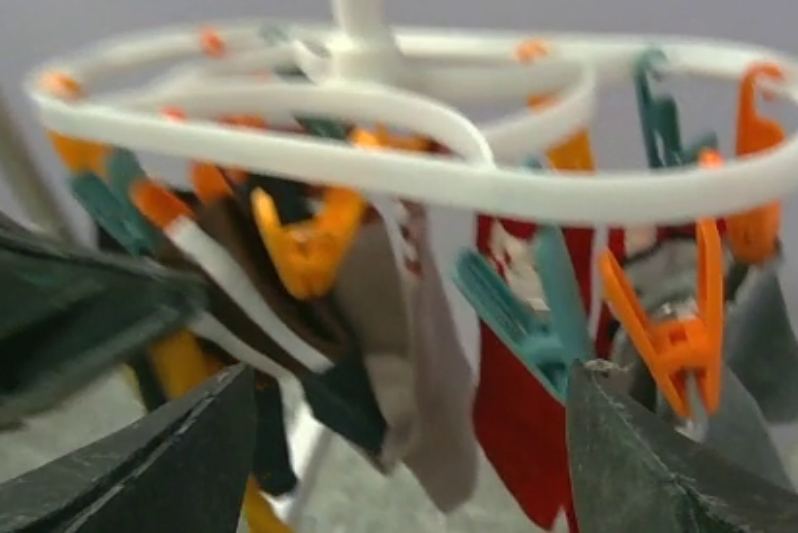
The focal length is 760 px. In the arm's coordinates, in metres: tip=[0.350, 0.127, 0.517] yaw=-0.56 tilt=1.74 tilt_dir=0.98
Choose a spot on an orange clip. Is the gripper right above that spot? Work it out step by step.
Orange clip: pixel (752, 229)
Going straight down, the gripper lands: below the image
Gap right in the image ≈ 0.093 m
Gap up in the image ≈ 0.081 m
Image right, in the arm's axes = (cos(yaw), sin(yaw)) = (cos(-0.56), sin(-0.56)) = (0.847, -0.531)
Image up, in the arm's axes = (-sin(yaw), cos(yaw)) = (0.531, 0.847)
Move = gap right × image right + gap up × image up = 0.093 × (0.847, -0.531) + 0.081 × (0.531, 0.847) = (0.122, 0.019) m
Target = tip + move = (0.350, 0.127) + (0.122, 0.019) = (0.472, 0.146) m
Distance to move = √(0.122² + 0.019²) = 0.123 m
Lined up (within 0.02 m)? 0.123 ≥ 0.02, so no
